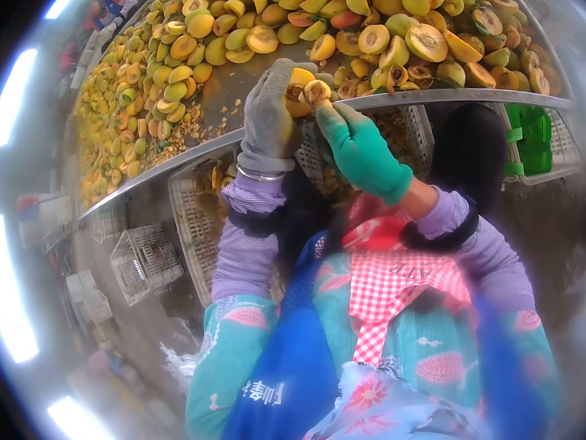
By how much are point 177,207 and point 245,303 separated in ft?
2.13

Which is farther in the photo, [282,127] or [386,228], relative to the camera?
[386,228]

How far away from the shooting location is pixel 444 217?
20.8 centimetres

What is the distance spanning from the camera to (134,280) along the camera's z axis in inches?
51.58

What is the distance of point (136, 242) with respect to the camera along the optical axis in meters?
1.00

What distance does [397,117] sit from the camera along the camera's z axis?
634 millimetres

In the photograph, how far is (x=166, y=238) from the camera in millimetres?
1227

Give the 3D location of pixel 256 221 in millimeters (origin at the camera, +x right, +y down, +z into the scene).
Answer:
(-49, 3, 299)

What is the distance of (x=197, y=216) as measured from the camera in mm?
855

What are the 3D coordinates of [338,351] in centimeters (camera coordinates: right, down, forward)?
(3.9, 12.3, 18.2)

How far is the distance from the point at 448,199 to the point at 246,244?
261mm

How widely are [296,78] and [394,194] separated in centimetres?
17.6

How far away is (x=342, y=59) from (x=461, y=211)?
13.54 inches

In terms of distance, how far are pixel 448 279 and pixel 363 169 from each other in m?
0.14

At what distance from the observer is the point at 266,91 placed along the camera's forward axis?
8.13 inches

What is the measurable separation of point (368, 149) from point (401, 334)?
0.593 feet

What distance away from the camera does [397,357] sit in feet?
0.49

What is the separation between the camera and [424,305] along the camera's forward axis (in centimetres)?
18.8

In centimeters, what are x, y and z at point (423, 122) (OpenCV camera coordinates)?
(29.1, -22.4, 41.1)
